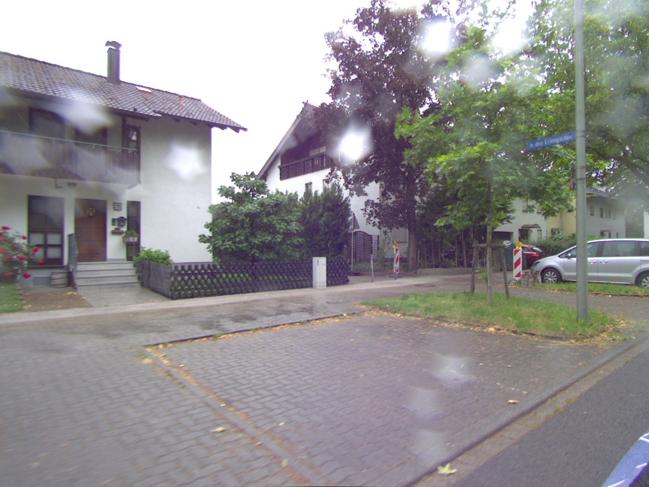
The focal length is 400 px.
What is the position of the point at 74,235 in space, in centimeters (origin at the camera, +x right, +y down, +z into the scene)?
(-835, -24, 1354)

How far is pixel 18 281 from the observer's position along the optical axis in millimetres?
12596

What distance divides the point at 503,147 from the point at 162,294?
9171 millimetres

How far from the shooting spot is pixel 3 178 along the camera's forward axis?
12177 mm

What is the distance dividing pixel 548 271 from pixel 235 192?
1156 cm

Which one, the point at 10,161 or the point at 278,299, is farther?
the point at 10,161

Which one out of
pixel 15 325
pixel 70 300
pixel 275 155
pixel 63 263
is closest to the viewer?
pixel 15 325

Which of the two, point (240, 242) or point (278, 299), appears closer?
point (278, 299)

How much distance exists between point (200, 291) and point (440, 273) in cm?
1111

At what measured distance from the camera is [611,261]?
519 inches

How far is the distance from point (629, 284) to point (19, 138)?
60.3 ft

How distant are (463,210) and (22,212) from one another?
1304 cm

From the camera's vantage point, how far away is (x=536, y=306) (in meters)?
7.77

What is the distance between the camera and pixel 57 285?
12792 millimetres

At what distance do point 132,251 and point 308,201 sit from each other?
10.9m

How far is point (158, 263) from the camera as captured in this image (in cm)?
1361

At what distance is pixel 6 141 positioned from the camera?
447 inches

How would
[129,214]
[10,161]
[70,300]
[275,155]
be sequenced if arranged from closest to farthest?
[70,300] < [10,161] < [129,214] < [275,155]

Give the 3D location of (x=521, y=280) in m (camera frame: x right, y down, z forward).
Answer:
(7.05, 1.28, 14.32)

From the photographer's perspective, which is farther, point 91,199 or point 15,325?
point 91,199

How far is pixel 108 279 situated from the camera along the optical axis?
12.4 m

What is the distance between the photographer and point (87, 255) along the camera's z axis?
1386 cm

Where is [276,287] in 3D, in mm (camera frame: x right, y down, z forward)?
(-1497, 1324, 12522)
